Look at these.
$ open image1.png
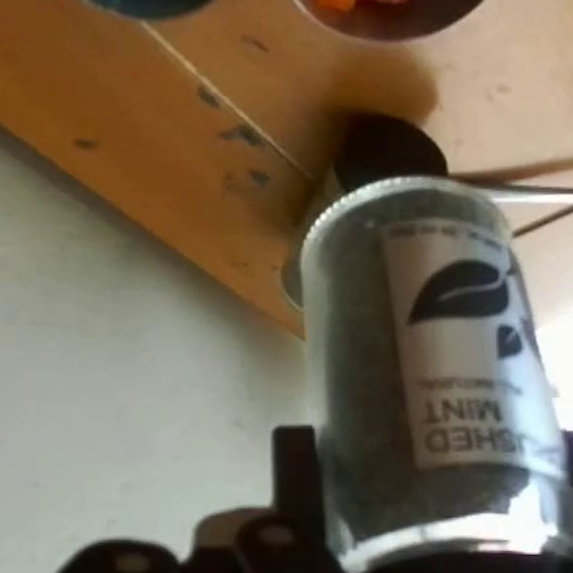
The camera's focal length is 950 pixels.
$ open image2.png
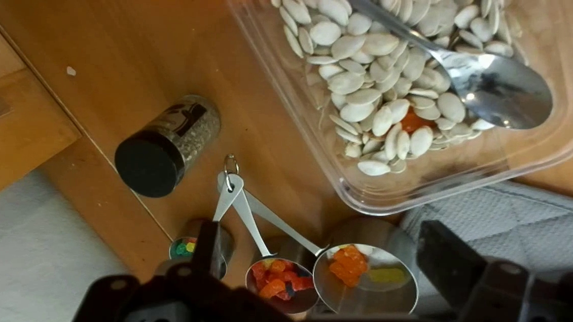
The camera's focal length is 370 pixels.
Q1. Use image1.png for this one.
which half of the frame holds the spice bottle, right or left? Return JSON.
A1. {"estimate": "right"}

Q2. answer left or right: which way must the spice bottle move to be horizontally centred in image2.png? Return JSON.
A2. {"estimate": "right"}

